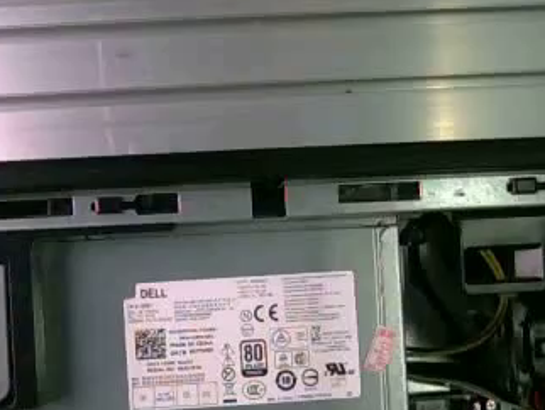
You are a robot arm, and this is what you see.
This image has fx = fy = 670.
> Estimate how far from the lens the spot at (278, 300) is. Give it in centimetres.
22.3cm
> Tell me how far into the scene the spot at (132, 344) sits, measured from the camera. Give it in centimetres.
21.7cm
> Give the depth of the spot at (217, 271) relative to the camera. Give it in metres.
0.222m
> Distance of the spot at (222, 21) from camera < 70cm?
Yep
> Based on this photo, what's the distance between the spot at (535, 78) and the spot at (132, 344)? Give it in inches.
11.9in
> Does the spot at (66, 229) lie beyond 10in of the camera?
Nope
